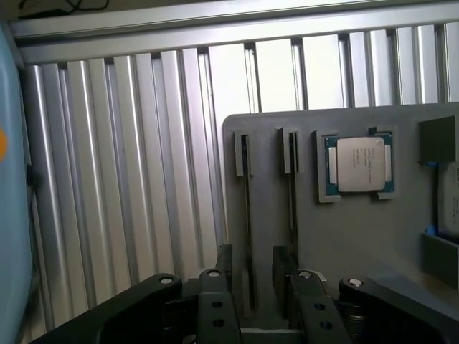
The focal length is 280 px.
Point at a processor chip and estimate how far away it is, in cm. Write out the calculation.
Position in the image: (361, 155)
Edge pixels: (359, 137), (362, 191)
Size in pixels = sqrt((362 - 359)**2 + (191 - 137)**2) = 54 px
Actual size ~ 4.3 cm
Depth = focal length * actual size / size in pixels = 280 * 4.3 / 54 = 22.3 cm
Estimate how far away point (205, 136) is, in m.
0.24
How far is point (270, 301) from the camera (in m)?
0.24
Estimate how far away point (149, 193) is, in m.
0.25
